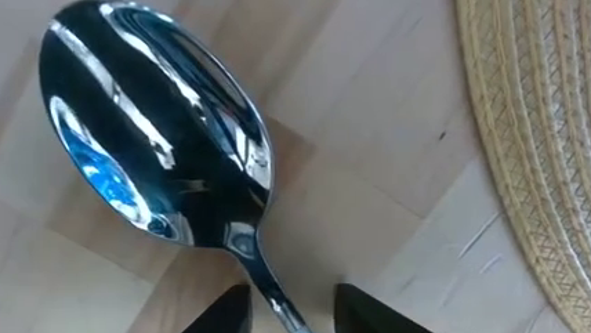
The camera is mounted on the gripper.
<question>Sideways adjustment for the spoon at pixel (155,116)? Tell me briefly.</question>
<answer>Measured left/right from the fingertips, the spoon at pixel (155,116) sits 1.1 inches left.</answer>
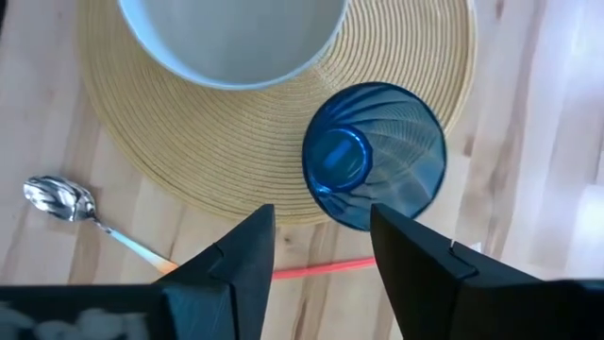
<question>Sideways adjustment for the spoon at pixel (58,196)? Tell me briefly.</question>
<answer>Measured left/right from the fingertips, the spoon at pixel (58,196) sits 8.6 inches left.</answer>
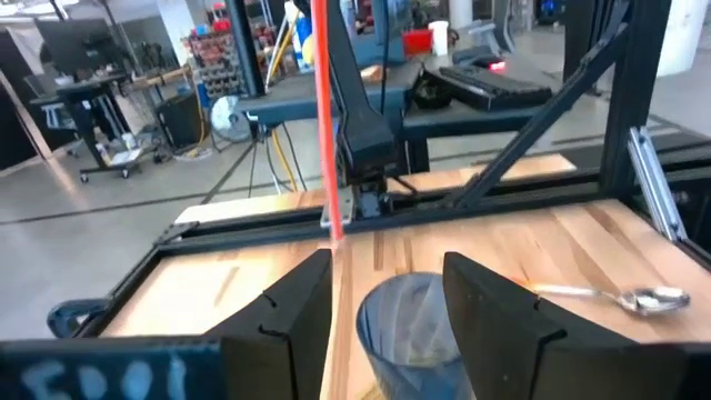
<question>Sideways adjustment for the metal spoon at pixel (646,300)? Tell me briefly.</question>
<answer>Measured left/right from the fingertips, the metal spoon at pixel (646,300) sits 10.7 inches right.</answer>
